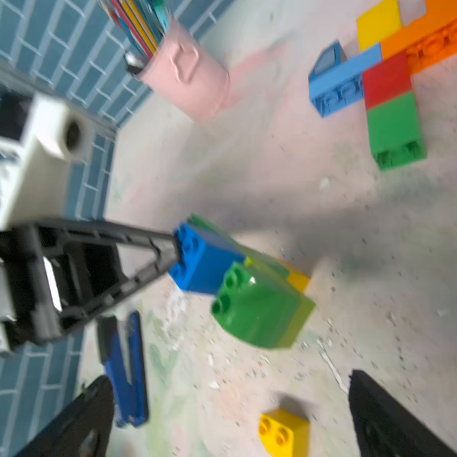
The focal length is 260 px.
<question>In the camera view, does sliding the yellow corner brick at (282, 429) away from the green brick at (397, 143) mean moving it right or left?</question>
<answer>Left.</answer>
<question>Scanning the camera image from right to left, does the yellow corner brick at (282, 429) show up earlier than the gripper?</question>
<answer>Yes.</answer>
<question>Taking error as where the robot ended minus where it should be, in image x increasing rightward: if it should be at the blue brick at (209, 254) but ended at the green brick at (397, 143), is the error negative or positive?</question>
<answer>Positive.</answer>
